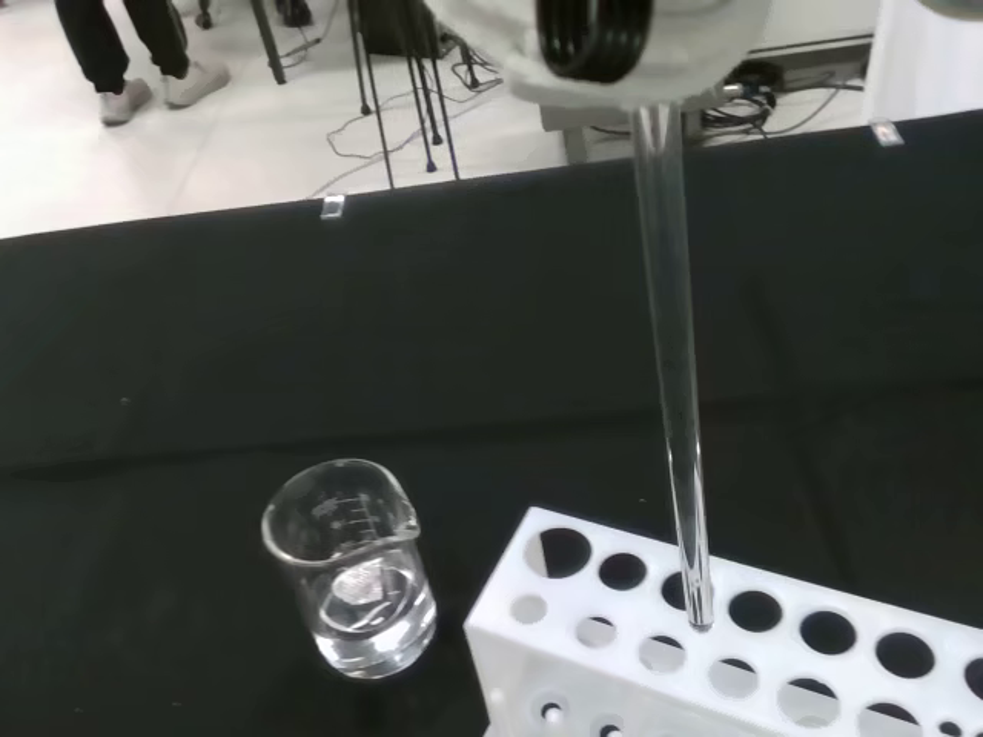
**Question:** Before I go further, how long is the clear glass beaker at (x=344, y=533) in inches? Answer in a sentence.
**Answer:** The true length of the clear glass beaker at (x=344, y=533), not its pixel size, is 4.6 inches.

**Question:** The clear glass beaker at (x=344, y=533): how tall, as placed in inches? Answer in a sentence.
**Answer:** The clear glass beaker at (x=344, y=533) stands 3.8 inches high.

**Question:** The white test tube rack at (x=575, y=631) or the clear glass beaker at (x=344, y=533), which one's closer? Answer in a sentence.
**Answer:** The clear glass beaker at (x=344, y=533) and the white test tube rack at (x=575, y=631) differ in depth, and the closer of them is the white test tube rack.

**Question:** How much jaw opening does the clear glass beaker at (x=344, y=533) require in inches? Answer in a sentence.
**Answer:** The span of the clear glass beaker at (x=344, y=533) from edge to edge is 2.6 inches.

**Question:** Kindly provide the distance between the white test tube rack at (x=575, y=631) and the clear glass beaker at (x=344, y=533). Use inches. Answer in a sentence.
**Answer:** The distance of the white test tube rack at (x=575, y=631) from the clear glass beaker at (x=344, y=533) is about 6.3 inches.

